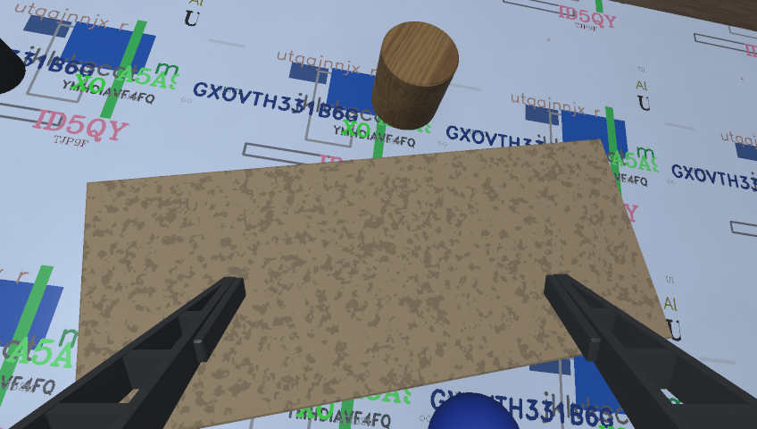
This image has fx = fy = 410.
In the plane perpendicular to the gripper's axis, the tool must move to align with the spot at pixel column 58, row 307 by 0.161 m to the left and 0.055 m down.
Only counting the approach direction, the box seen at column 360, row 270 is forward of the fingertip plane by 0.049 m.
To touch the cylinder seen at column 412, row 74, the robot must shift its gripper 0.011 m to the right, 0.049 m up and 0.129 m forward.
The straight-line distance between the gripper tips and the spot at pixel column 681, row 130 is 0.284 m.
